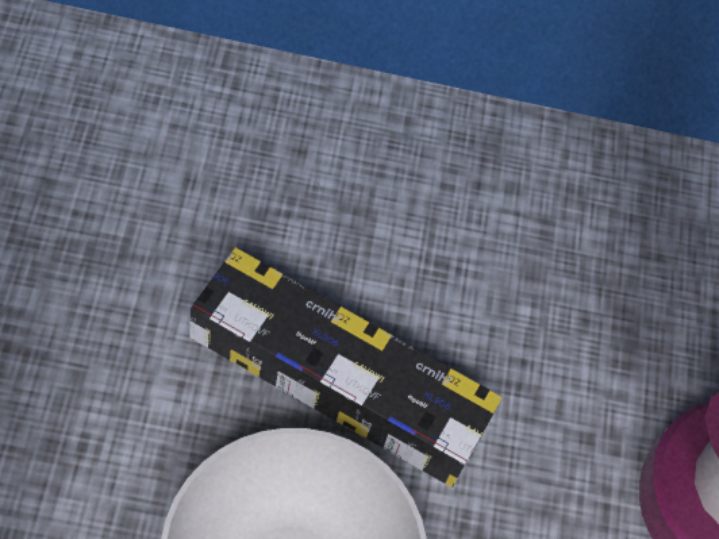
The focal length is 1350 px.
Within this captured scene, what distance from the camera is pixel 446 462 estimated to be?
0.74 m

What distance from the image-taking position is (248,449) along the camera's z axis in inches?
28.52

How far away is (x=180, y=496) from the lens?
701 millimetres

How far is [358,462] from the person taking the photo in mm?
730

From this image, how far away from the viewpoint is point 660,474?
750 millimetres

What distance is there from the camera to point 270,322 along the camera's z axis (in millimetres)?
760

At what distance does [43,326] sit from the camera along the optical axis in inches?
30.97
